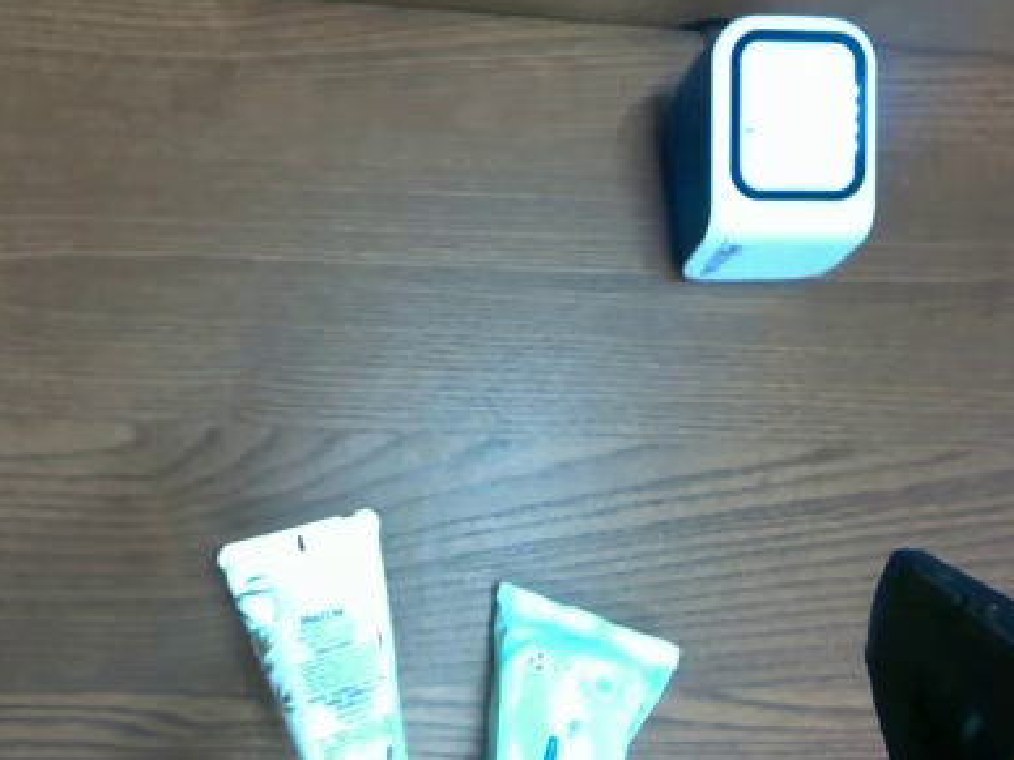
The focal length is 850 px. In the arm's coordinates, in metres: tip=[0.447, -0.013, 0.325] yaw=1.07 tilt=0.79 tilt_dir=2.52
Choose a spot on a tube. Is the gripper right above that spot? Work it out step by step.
Tube: at (307, 570)
Where the gripper would land: (319, 587)
Error right in the picture ≈ -0.006 m
Error up in the picture ≈ 0.007 m
Picture right, in the arm's axes = (cos(yaw), sin(yaw)) = (cos(1.07), sin(1.07)) = (0.480, 0.877)
Picture up, in the arm's axes = (-sin(yaw), cos(yaw)) = (-0.877, 0.480)
Move = error right × picture right + error up × picture up = -0.006 × (0.480, 0.877) + 0.007 × (-0.877, 0.480) = (-0.009, -0.002) m
New position = tip + move = (0.447, -0.013) + (-0.009, -0.002) = (0.438, -0.015) m
Length of the move = √((-0.009)² + (-0.002)²) = 0.009 m
Lined up (within 0.02 m)? 0.009 < 0.02, so yes
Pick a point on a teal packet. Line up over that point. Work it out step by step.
Teal packet: at (584, 672)
Where the gripper would land: (319, 587)
Error right in the picture ≈ 0.122 m
Error up in the picture ≈ -0.036 m
Picture right, in the arm's axes = (cos(yaw), sin(yaw)) = (cos(1.07), sin(1.07)) = (0.480, 0.877)
Picture up, in the arm's axes = (-sin(yaw), cos(yaw)) = (-0.877, 0.480)
Move = error right × picture right + error up × picture up = 0.122 × (0.480, 0.877) + (-0.036) × (-0.877, 0.480) = (0.090, 0.090) m
New position = tip + move = (0.447, -0.013) + (0.090, 0.090) = (0.537, 0.077) m
Length of the move = √(0.090² + 0.090²) = 0.127 m
Already lined up (within 0.02 m)? 0.127 ≥ 0.02, so no
